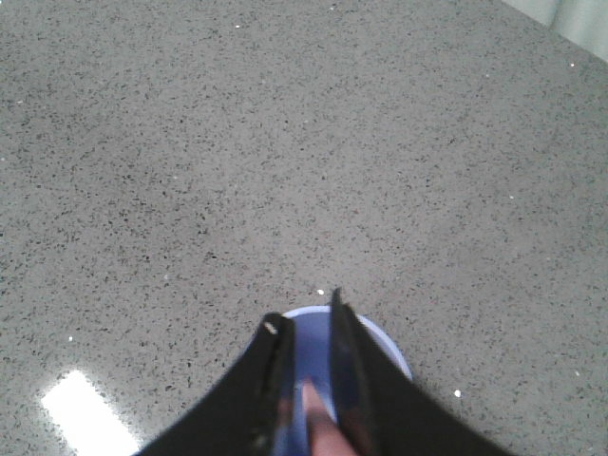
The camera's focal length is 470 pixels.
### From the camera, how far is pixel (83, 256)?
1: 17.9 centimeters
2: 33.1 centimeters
2

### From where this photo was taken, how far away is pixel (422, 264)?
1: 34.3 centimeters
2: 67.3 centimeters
1

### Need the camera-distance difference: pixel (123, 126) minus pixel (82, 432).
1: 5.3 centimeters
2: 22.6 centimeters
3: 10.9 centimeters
3

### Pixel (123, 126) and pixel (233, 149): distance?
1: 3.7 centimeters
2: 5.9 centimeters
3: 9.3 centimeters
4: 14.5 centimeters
3

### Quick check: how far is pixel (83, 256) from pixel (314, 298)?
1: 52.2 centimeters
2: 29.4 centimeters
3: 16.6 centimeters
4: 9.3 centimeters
3

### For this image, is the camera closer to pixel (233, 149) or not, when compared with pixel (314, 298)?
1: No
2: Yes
1

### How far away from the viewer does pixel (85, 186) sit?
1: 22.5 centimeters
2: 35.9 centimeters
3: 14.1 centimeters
2

